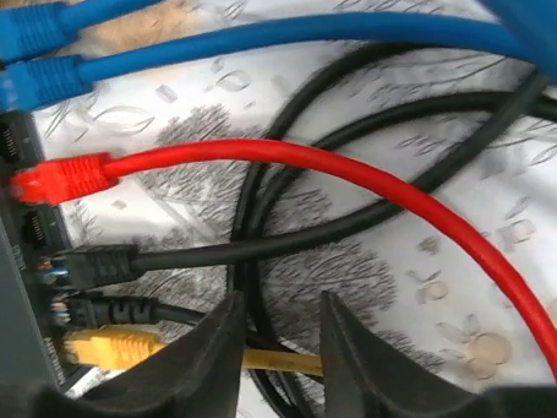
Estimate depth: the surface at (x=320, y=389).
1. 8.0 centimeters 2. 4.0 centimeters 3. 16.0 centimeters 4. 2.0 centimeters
3
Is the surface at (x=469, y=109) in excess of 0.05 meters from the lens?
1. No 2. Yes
2
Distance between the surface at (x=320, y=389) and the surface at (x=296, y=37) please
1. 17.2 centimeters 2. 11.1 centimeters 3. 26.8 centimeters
2
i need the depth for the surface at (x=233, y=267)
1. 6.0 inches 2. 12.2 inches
1
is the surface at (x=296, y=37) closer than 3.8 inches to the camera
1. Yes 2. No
2
